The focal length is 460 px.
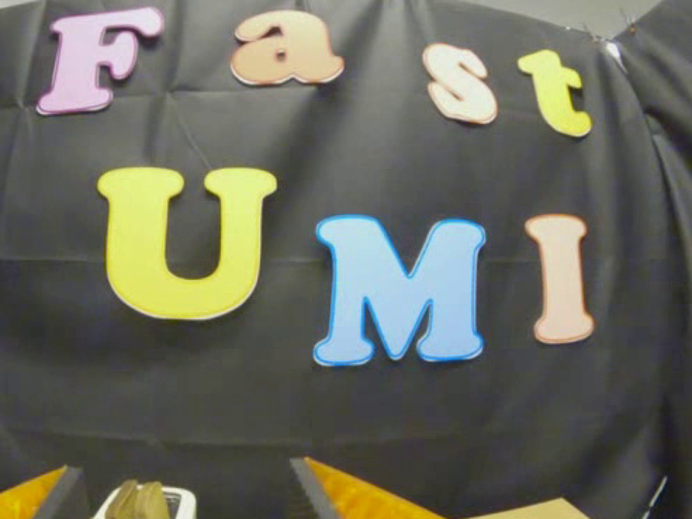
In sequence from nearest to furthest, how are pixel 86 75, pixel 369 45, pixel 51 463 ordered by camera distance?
pixel 51 463 → pixel 86 75 → pixel 369 45

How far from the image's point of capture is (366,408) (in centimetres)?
86.7

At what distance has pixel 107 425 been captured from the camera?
0.747m

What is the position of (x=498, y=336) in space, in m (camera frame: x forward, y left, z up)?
(0.939, -0.347, -0.180)

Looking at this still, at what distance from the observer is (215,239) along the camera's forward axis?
2.821ft

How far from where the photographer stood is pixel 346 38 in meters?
0.964

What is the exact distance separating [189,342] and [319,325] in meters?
0.258

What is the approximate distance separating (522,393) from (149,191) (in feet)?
3.114

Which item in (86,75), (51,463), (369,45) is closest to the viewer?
(51,463)

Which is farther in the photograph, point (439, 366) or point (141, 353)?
point (439, 366)

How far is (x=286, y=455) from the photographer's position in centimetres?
82.7

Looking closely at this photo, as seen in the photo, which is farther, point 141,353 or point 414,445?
point 414,445

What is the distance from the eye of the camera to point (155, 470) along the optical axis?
762 millimetres

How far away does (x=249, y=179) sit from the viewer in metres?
0.872

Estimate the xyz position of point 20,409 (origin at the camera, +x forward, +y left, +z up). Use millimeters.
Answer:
(694, 645, -365)

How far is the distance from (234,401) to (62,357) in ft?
1.196

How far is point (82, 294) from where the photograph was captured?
0.766 m

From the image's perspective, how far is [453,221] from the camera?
37.41 inches

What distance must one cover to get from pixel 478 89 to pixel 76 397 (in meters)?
1.206

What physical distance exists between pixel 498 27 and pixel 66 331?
1.370m

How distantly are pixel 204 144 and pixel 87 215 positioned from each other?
299 millimetres

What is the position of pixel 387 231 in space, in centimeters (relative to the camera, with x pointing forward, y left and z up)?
(92.5, -8.8, 6.4)
